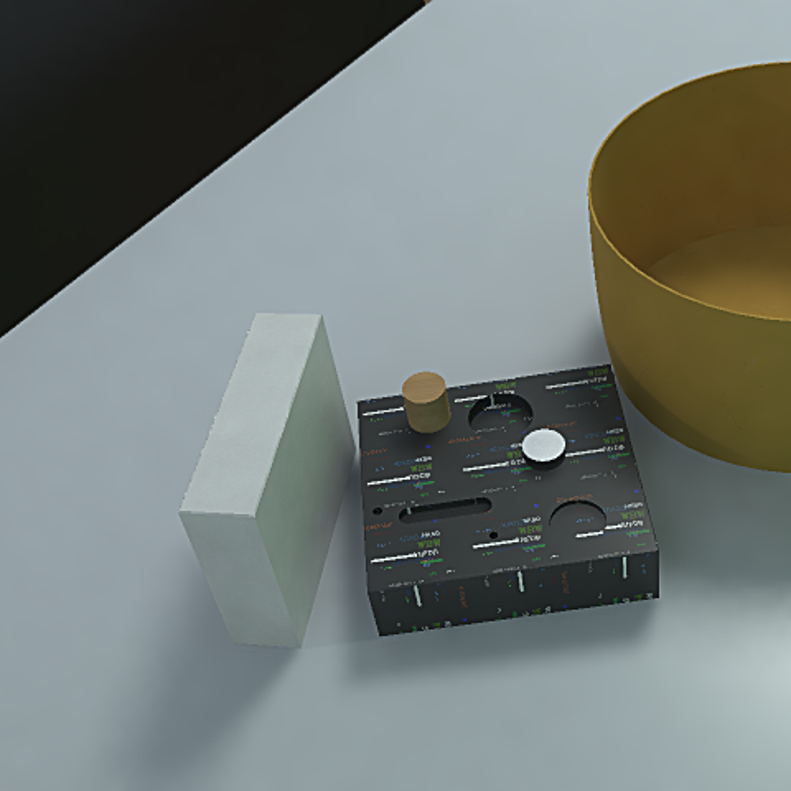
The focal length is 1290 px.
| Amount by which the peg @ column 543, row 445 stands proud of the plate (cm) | 0.7 |
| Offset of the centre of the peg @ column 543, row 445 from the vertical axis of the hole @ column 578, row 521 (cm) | 4.8 |
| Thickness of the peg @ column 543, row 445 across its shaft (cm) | 2.2 |
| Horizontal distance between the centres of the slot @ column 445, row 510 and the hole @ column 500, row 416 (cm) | 6.9 |
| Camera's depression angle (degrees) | 45 |
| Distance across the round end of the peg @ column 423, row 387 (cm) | 2.3 |
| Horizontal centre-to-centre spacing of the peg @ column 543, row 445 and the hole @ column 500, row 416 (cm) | 3.7 |
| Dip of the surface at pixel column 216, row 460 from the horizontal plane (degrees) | 0 |
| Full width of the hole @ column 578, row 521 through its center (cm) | 2.8 |
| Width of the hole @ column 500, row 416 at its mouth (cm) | 3.5 |
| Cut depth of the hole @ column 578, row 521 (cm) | 0.3 |
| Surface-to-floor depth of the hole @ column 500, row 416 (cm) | 0.9 |
